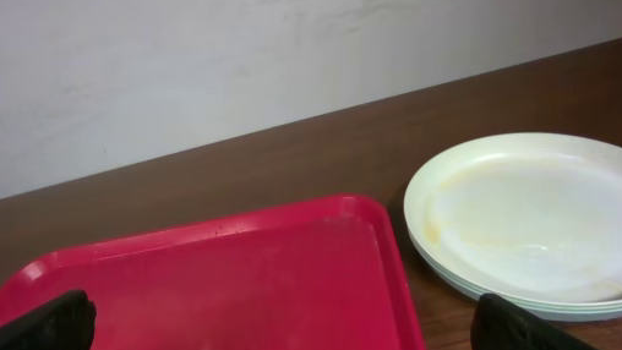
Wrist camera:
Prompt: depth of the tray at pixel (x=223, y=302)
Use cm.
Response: 33 centimetres

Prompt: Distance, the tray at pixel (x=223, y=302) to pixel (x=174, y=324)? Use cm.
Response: 4 centimetres

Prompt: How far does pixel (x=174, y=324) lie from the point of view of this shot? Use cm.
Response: 32 centimetres

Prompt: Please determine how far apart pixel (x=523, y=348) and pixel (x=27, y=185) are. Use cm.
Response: 80 centimetres

